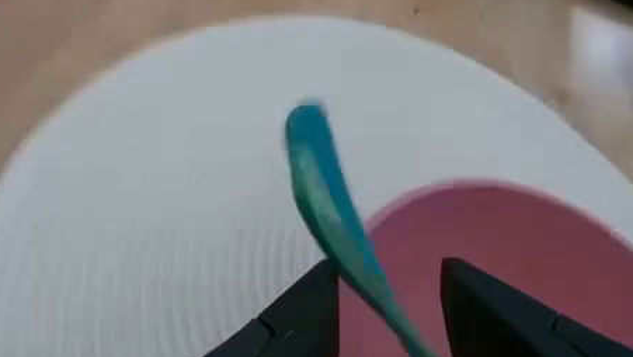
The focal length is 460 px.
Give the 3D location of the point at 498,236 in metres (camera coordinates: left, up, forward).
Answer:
(-0.069, -0.022, 0.166)

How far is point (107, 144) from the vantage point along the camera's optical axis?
0.687 feet

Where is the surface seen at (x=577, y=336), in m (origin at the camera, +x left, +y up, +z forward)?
(-0.039, -0.023, 0.064)

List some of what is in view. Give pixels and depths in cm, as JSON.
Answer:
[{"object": "teal handle", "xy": [330, 219], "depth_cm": 10.0}]

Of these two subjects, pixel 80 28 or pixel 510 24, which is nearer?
pixel 80 28

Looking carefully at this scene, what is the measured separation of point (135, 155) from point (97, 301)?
0.069 m

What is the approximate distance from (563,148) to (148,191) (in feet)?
0.857

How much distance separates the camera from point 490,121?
0.294m

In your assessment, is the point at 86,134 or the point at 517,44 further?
the point at 517,44

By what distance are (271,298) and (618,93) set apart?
34.9cm

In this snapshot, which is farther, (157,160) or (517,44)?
(517,44)

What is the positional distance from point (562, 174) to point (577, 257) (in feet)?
0.449

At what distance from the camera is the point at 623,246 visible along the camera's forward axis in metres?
0.157

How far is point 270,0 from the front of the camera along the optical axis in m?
0.308

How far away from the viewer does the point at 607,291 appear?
16.2cm

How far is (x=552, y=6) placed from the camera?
1.405 ft

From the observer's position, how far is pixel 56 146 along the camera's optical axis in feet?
0.662

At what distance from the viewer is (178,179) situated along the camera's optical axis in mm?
209
